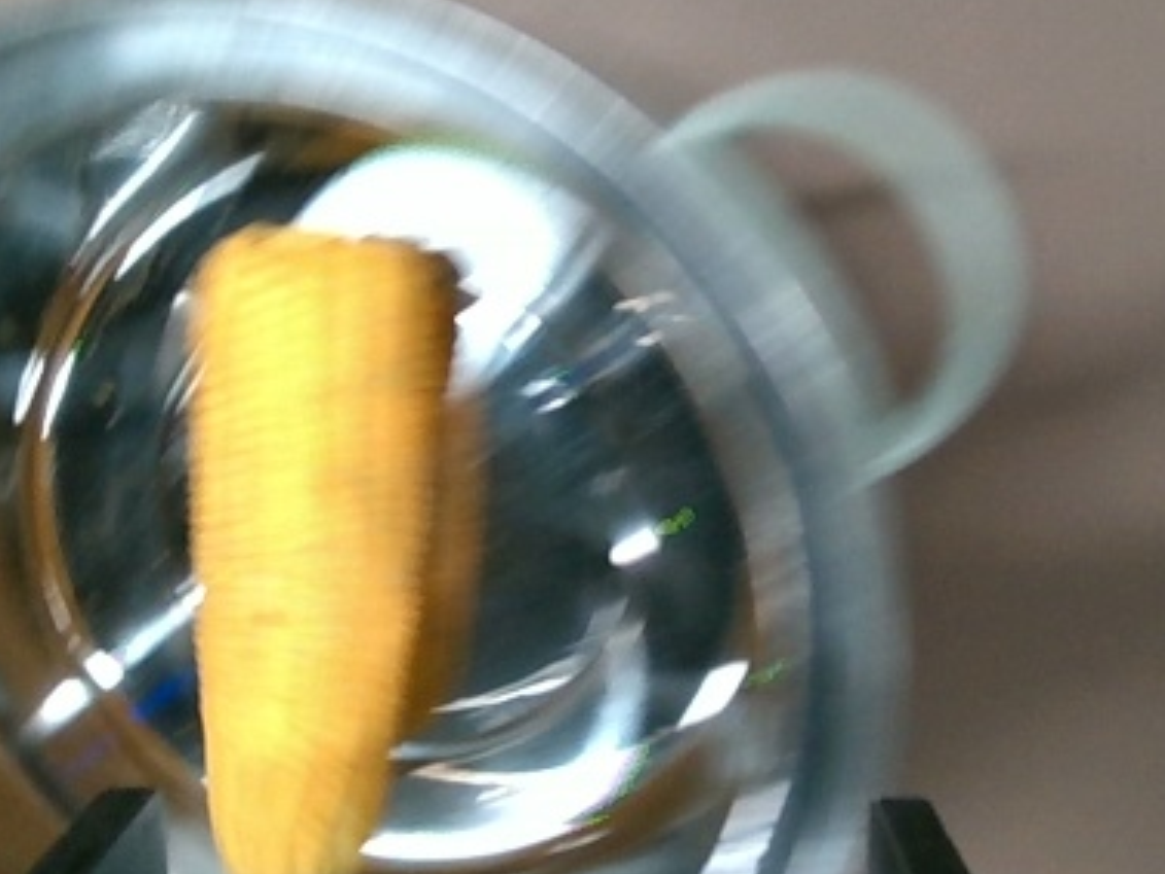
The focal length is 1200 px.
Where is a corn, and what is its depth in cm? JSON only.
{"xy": [322, 545], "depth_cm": 23.8}
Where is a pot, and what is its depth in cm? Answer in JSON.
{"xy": [801, 575], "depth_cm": 21.4}
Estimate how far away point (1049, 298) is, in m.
0.310
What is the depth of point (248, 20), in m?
0.205
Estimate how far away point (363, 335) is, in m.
0.235
